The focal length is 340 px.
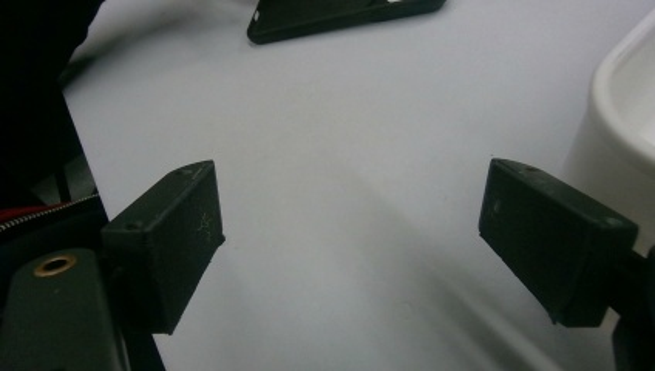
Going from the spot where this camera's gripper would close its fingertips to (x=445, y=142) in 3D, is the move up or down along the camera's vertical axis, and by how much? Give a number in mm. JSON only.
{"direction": "up", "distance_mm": 29}

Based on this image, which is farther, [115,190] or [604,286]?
[115,190]

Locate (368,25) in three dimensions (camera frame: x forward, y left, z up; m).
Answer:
(0.262, -0.032, 0.125)

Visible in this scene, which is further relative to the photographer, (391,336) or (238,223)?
(238,223)

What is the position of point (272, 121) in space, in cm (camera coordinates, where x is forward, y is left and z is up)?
(23.1, 3.7, 4.4)

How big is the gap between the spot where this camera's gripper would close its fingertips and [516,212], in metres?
0.05

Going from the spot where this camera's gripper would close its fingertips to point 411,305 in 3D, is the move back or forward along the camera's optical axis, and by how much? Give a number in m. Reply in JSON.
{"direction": "forward", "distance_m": 0.029}

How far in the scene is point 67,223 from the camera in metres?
0.24

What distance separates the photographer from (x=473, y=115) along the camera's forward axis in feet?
0.61

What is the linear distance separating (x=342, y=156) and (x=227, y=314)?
0.339 feet

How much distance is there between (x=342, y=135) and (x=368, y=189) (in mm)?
44

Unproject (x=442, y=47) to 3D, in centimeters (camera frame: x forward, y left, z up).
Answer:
(22.5, -7.8, 9.3)

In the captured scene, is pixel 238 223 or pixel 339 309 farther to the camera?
pixel 238 223

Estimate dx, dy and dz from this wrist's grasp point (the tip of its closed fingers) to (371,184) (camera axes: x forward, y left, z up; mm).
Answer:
(68, -15, 7)

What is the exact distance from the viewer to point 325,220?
0.18 m

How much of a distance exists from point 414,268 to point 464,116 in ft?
0.30

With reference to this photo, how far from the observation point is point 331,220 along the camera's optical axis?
0.17m

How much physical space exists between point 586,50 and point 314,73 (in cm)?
16.7

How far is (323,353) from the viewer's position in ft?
0.46

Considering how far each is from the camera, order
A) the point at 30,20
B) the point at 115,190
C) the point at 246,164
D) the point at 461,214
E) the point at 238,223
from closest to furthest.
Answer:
the point at 461,214
the point at 238,223
the point at 246,164
the point at 115,190
the point at 30,20

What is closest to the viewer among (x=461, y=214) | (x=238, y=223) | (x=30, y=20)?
(x=461, y=214)

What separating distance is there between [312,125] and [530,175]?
5.97 inches

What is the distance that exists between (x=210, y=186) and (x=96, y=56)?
381mm

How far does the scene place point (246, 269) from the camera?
0.569 feet

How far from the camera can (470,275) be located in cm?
14.1

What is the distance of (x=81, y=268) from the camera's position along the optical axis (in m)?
0.07

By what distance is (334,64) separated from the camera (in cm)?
24.7
